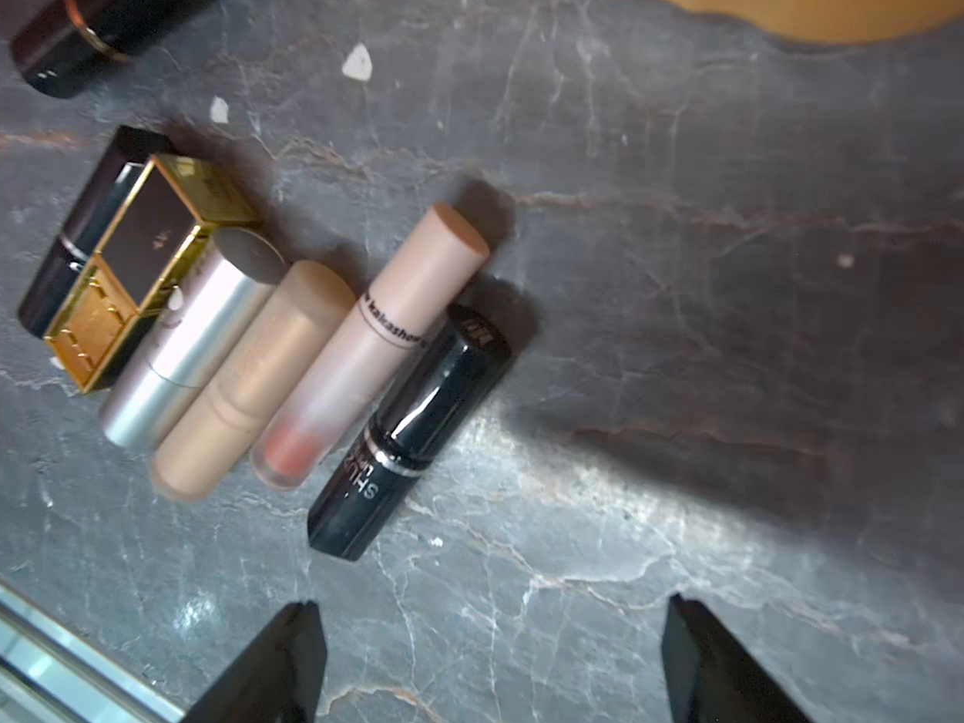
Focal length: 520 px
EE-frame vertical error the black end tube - 0.009 metres up.
